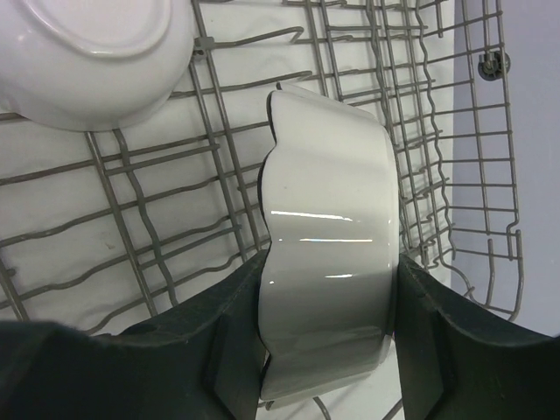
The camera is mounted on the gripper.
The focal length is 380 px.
The small white bowl at (328, 174) stays put while the dish rack at (459, 235) is moved to it. Is that move closer to the camera or farther from the camera? Answer: closer
State whether the small white bowl at (328, 174) lies to the right or left of the dish rack at (459, 235) as seen in the image. Answer: left
